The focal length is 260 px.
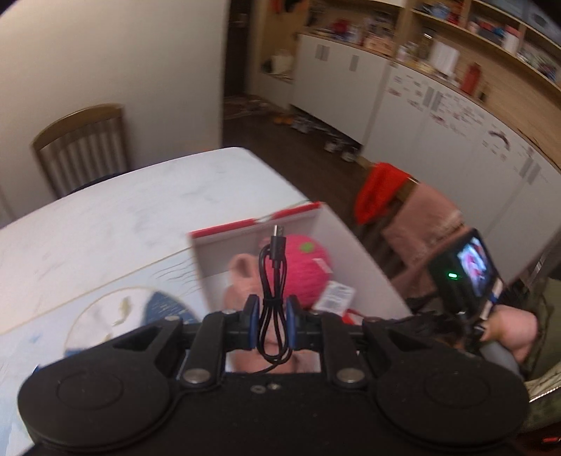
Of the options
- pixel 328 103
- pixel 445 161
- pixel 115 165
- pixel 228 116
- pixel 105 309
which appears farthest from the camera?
pixel 228 116

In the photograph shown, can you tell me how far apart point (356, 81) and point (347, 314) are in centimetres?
198.4

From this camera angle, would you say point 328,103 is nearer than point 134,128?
No

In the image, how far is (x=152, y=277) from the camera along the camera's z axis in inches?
14.86

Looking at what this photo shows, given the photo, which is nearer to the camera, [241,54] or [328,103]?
[328,103]

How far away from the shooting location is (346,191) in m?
1.796

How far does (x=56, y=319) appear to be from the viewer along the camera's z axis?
0.966 ft

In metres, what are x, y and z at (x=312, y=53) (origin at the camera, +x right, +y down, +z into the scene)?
(0.339, -1.659, 1.873)

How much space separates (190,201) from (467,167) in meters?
1.676

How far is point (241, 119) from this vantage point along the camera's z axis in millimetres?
2424

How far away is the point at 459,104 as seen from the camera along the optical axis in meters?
1.161

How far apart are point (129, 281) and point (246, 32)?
301.6 cm

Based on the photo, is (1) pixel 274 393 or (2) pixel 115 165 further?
(2) pixel 115 165

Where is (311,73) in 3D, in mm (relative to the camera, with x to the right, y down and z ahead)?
(332, -1508, 2002)

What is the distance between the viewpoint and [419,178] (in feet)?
5.424

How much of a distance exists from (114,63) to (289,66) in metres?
2.073

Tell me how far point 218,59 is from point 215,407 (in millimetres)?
1363

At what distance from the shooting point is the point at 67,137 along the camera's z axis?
78.0 centimetres

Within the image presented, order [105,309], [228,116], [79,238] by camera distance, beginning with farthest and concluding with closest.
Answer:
[228,116], [79,238], [105,309]

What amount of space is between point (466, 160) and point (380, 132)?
70.5 centimetres

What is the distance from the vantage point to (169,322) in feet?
0.299

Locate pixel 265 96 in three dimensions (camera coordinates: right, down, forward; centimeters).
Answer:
(-9.8, -162.2, 264.5)

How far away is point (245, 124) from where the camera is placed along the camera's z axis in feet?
7.719
